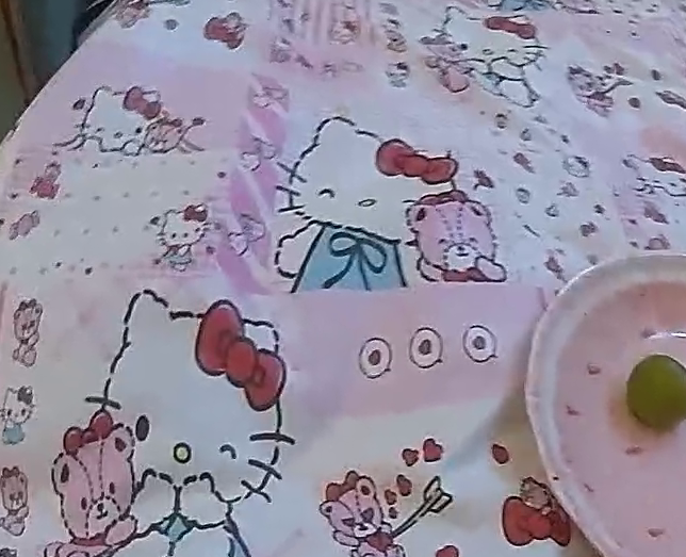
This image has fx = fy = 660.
The depth of the spot at <666, 51> is 47.8cm.
The depth of the spot at <177, 131> is 34.2cm.
The depth of the spot at <335, 358> is 27.7cm.
The depth of the spot at <150, 77> is 36.1cm.
The depth of the spot at <212, 282> is 28.6cm.
The depth of the spot at <188, 137> is 34.0cm.
From the viewpoint of this photo, the spot at <282, 31> is 42.4cm away.
